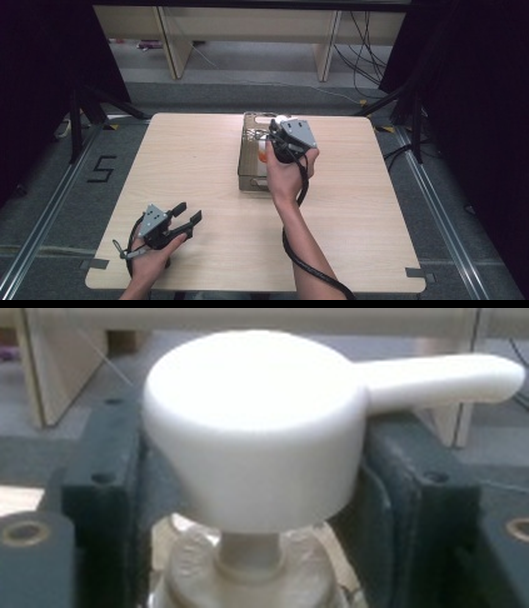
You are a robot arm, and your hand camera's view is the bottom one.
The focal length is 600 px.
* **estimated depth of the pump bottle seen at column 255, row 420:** 79 millimetres.
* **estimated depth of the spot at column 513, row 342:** 1597 millimetres.
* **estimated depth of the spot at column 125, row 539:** 75 millimetres.
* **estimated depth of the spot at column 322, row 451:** 83 millimetres.
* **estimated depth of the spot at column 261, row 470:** 81 millimetres.
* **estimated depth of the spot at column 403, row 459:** 83 millimetres.
